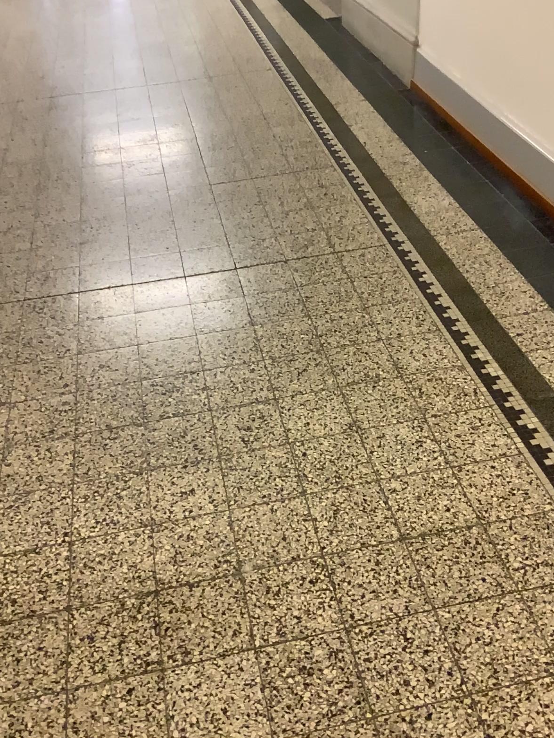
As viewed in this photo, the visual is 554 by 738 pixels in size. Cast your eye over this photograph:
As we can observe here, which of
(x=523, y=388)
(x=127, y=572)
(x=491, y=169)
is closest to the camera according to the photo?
(x=127, y=572)

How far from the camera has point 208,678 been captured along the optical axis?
1.60 metres

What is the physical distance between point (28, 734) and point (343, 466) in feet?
3.22

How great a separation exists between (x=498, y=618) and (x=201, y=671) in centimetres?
65

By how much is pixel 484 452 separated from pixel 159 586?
933 millimetres

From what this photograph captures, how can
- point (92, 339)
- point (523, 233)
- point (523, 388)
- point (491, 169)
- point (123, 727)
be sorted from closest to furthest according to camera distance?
point (123, 727)
point (523, 388)
point (92, 339)
point (523, 233)
point (491, 169)

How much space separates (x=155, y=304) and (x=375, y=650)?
156 cm

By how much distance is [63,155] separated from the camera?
3945 millimetres

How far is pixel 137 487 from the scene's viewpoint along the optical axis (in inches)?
80.9

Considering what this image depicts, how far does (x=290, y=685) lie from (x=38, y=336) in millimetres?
1587

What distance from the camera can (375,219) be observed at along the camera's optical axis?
3.19 meters

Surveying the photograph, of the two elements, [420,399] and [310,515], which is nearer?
[310,515]

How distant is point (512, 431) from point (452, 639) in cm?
70

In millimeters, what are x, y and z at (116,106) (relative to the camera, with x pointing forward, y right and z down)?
(4520, -967, -1587)

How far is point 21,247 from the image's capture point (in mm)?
3184

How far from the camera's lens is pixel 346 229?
10.3ft

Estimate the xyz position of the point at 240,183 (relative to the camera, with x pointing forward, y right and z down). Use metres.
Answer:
(3.54, -0.17, -0.88)

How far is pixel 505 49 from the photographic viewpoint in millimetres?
3213

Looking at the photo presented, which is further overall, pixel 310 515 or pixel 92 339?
pixel 92 339

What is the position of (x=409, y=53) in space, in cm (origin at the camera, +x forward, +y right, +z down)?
(442, 79, -188)

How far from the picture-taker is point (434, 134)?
388cm

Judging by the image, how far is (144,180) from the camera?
11.9ft

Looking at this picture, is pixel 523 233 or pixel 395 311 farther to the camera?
pixel 523 233
